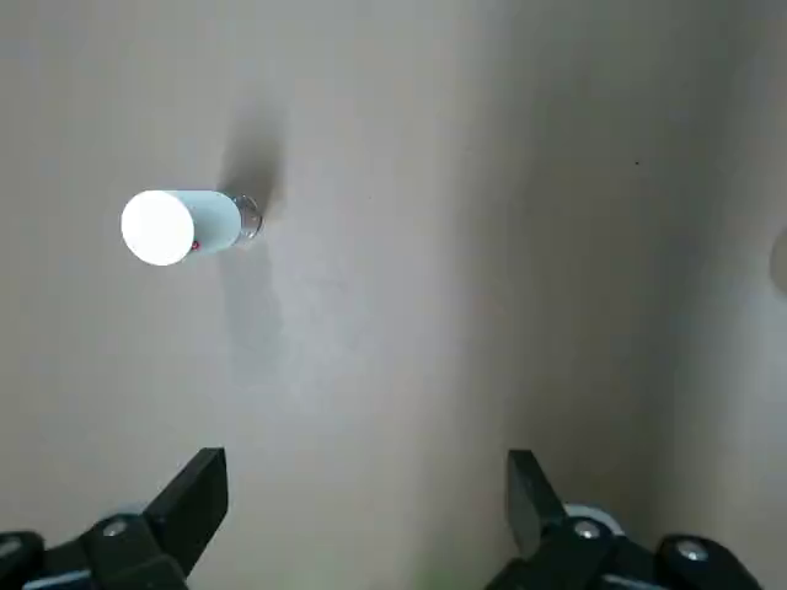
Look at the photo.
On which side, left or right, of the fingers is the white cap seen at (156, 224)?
left
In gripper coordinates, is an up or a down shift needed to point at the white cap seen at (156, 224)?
up
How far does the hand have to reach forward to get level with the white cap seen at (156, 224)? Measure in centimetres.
23.3
